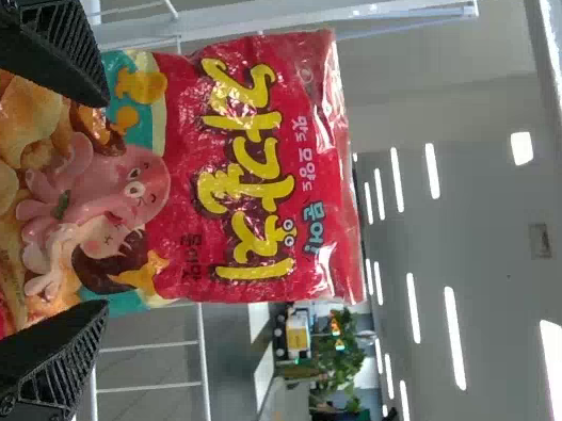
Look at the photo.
farther from viewpoint pixel [511, 19] vs pixel [290, 339]: pixel [290, 339]
distance camera to pixel [273, 370]: 7.51m
more distant: pixel [419, 97] or pixel [150, 183]: pixel [419, 97]
